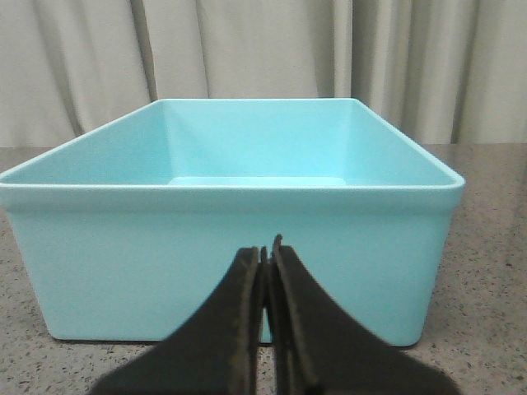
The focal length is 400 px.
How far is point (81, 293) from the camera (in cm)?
22.3
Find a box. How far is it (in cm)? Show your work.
Location: (132, 216)
Edge pixels: (8, 215), (449, 223)
Apparent size = sqrt((449 - 8)^2 + (223 - 215)^2) = 441 px
Actual size ≈ 21.9 cm
Distance from the camera = focal length * actual size / apparent size = 400 * 21.9 / 441 = 19.9 cm
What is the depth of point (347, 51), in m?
0.65
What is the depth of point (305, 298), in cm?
8.5
